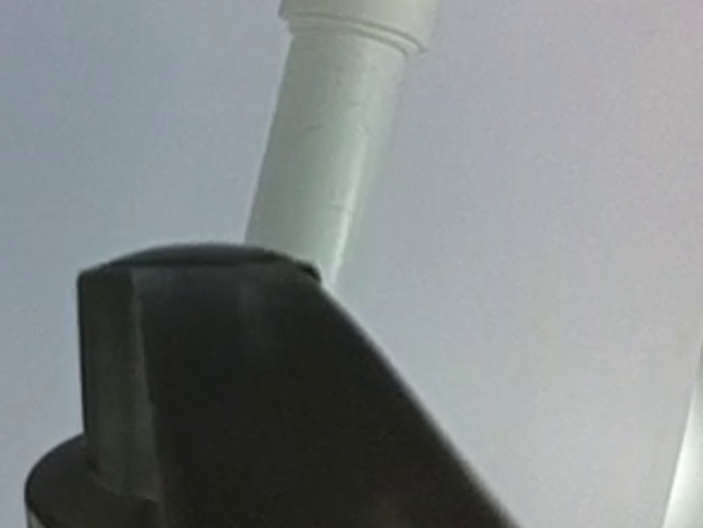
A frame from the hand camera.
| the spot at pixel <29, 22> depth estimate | 45.6 cm. |
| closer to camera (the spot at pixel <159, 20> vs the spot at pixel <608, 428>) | The spot at pixel <159, 20>. |
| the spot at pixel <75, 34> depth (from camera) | 46.8 cm. |
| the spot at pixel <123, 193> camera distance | 48.5 cm. |
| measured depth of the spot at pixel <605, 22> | 64.4 cm. |
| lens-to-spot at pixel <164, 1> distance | 49.0 cm. |
